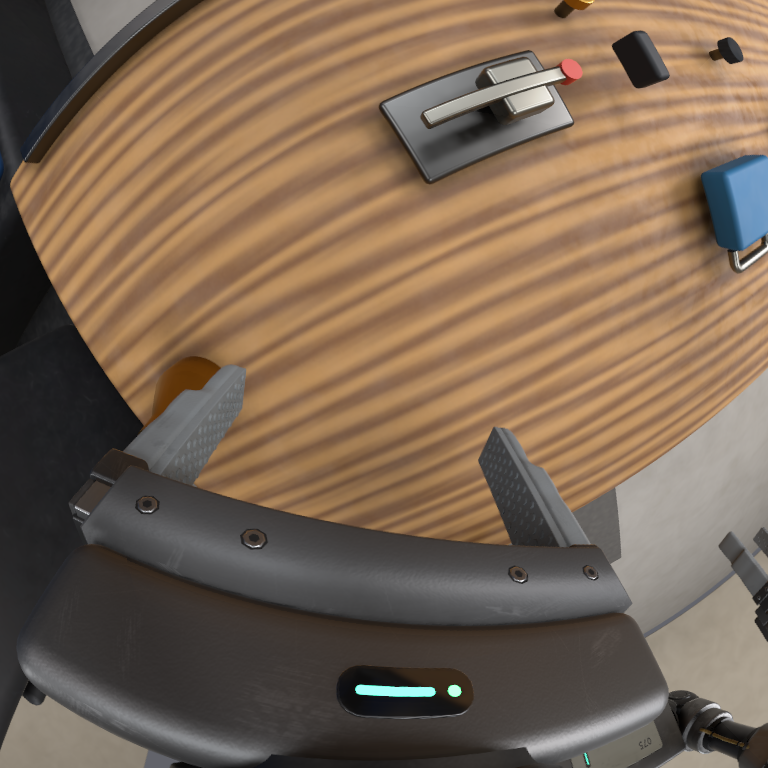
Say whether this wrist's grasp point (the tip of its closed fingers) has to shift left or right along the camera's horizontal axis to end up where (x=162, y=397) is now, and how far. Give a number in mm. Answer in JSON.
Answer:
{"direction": "left", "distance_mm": 207}

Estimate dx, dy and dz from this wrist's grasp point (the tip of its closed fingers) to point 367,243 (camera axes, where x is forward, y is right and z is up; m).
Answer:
(0.157, -0.009, 0.145)

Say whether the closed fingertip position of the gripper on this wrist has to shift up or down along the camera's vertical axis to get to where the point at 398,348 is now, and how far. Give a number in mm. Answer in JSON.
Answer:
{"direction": "up", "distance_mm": 50}

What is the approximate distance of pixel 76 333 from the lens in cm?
62.7

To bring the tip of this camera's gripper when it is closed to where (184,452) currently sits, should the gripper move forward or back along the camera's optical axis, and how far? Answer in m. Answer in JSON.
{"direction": "back", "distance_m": 0.063}

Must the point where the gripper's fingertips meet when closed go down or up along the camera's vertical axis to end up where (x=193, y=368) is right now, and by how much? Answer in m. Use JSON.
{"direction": "up", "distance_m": 0.031}

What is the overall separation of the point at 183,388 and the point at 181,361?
0.155 feet

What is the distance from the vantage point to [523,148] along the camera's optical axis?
27.0cm

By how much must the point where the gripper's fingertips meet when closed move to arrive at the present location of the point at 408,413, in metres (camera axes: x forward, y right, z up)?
(0.231, 0.033, -0.017)

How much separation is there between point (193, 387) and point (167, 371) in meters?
0.04

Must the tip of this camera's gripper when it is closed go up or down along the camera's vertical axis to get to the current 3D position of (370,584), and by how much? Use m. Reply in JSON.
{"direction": "down", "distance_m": 0.018}

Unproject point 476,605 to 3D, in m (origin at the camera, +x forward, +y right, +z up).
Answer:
(0.051, 0.016, -0.038)

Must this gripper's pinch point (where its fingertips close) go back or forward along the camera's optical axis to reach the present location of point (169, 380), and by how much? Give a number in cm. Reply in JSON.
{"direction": "forward", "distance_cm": 15.7}

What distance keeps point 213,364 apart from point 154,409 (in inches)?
3.26

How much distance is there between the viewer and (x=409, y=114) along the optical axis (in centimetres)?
24.0

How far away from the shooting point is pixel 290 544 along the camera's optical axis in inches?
2.16

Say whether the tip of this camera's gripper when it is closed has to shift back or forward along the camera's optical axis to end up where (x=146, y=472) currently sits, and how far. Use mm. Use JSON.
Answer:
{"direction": "back", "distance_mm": 95}

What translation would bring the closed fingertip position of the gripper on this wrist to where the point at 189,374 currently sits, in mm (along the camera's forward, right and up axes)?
(164, -187, 24)

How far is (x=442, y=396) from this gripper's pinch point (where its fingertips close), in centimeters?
23.4

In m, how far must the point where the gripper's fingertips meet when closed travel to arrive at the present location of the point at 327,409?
0.23
